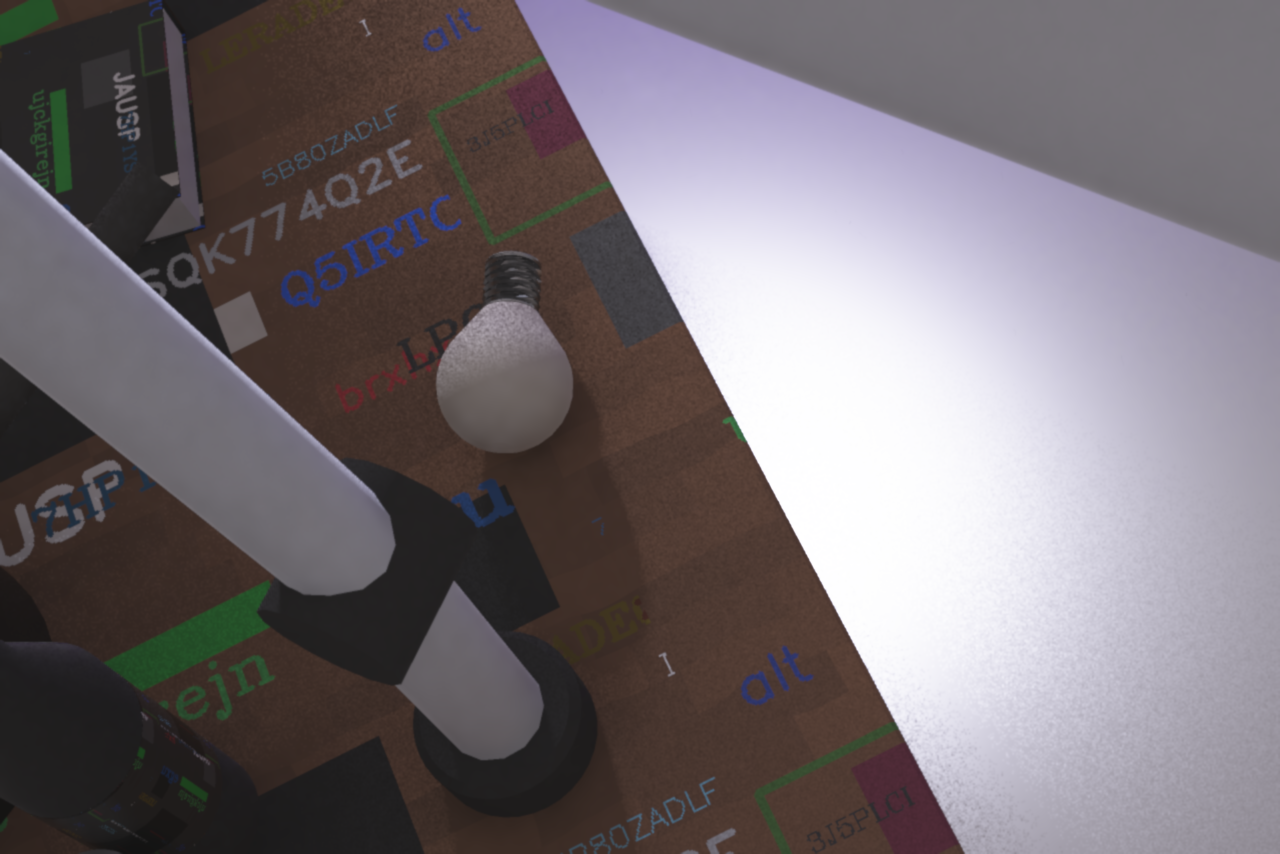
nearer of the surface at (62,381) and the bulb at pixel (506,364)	The surface at (62,381)
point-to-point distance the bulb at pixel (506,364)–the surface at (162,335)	0.309 m
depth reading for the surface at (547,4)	2.217 m
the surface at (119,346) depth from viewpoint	0.570 m
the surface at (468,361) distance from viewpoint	0.885 m
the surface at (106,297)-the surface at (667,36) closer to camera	The surface at (106,297)
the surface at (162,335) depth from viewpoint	0.583 m
